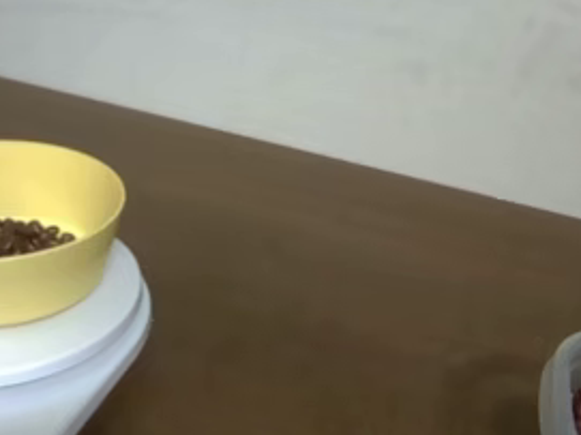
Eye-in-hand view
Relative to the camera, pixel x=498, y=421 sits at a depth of 14.4 in.
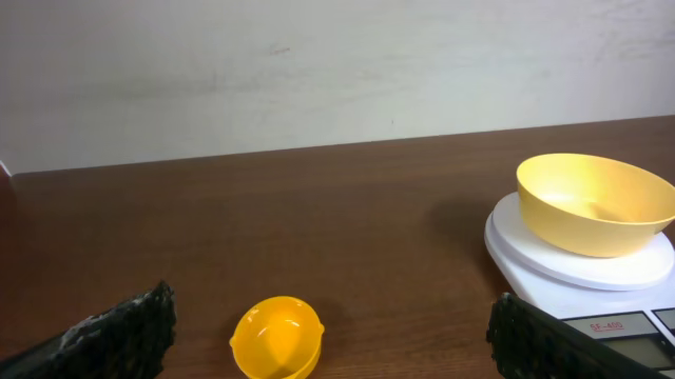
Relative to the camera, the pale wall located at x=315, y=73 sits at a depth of 22.1 in.
